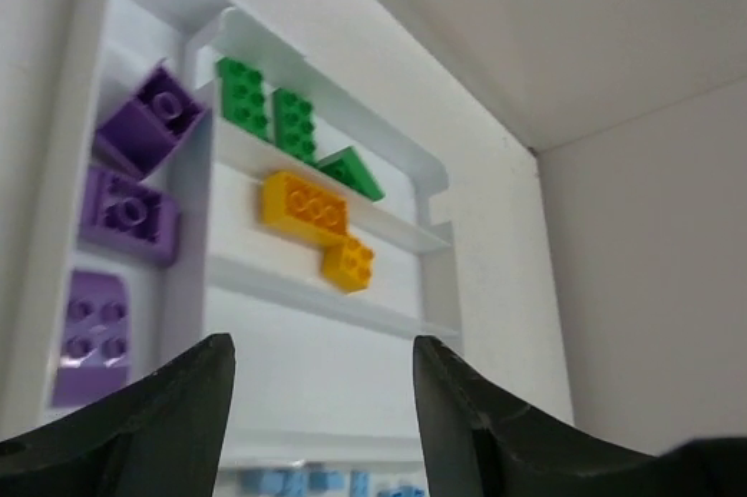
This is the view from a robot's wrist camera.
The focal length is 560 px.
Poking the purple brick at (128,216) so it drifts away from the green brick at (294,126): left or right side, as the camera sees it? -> right
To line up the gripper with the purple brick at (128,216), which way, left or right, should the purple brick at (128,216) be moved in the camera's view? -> right
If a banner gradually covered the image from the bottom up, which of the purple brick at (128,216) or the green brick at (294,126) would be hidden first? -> the purple brick
